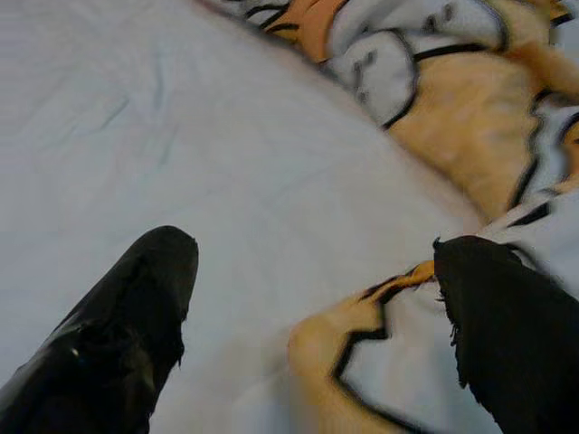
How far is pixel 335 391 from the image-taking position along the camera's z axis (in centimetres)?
15.0

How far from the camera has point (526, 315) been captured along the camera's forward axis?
67 mm

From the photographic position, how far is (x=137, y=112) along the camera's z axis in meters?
0.315

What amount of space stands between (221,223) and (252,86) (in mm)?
162

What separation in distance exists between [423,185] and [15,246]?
0.265 m

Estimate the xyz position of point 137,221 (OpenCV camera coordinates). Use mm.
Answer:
(-99, 5, 239)

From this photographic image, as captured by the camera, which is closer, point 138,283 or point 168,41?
point 138,283

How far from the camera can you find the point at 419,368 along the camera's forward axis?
0.528ft

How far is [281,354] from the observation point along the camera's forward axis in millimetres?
181

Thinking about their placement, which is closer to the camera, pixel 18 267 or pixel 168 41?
pixel 18 267

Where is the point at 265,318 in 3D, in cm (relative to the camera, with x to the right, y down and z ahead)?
(-1.2, 5.5, 19.4)

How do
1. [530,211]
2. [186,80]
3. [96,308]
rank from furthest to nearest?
[186,80]
[530,211]
[96,308]

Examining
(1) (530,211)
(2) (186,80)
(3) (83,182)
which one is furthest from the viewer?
(2) (186,80)

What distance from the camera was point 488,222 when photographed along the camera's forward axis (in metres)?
0.212

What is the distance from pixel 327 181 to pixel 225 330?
122 millimetres

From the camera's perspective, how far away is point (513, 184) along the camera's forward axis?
20.8cm

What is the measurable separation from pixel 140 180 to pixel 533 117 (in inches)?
10.49

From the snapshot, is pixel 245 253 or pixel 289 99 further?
pixel 289 99

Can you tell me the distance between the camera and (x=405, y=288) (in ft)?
0.615

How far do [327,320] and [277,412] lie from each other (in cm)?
4.7

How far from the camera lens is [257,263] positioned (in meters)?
0.217

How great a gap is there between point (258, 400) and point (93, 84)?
319mm

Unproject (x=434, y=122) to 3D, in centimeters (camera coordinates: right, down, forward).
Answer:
(10.0, -6.3, 25.0)
